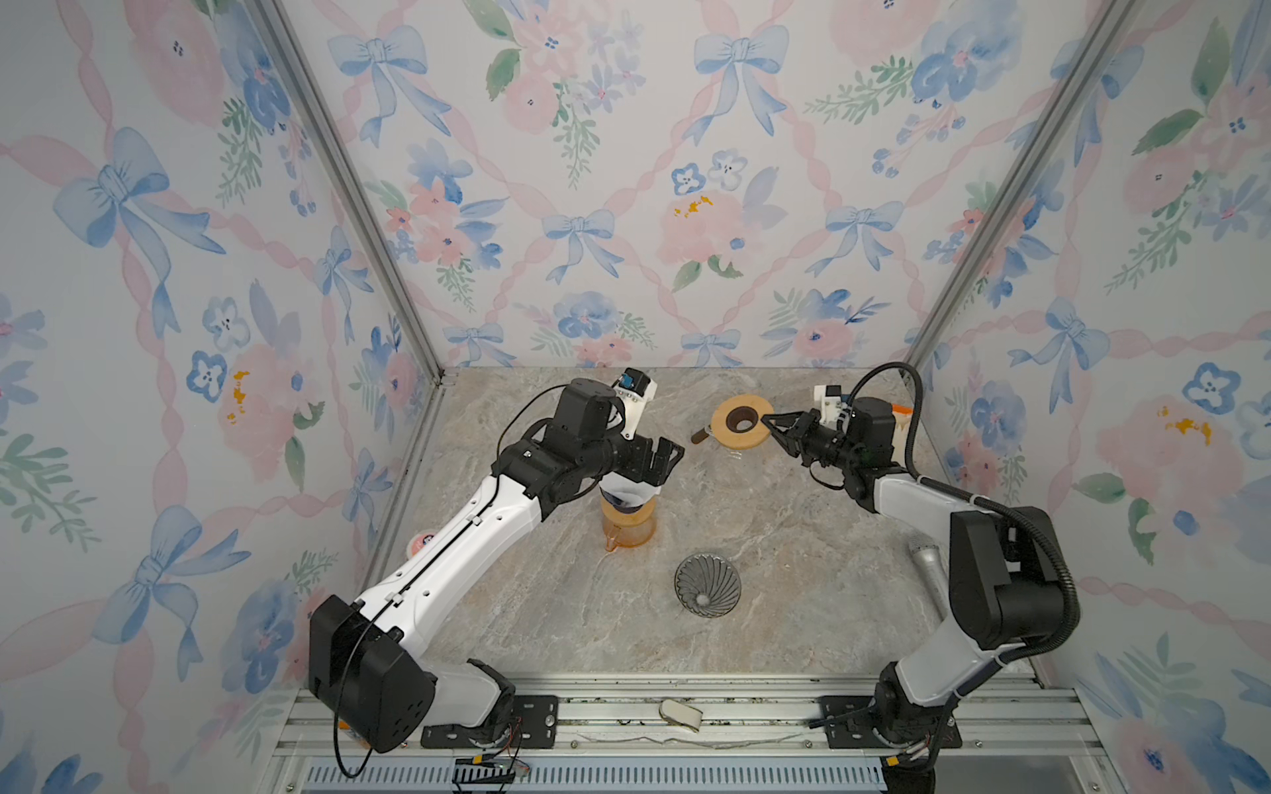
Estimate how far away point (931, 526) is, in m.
0.587
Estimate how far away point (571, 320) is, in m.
1.154
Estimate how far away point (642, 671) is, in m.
0.804
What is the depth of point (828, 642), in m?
0.833
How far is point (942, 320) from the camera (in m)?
1.108
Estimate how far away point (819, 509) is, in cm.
99.2
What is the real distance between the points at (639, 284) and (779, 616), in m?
0.719
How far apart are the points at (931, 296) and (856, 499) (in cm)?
64.0
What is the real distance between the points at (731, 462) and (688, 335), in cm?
33.4
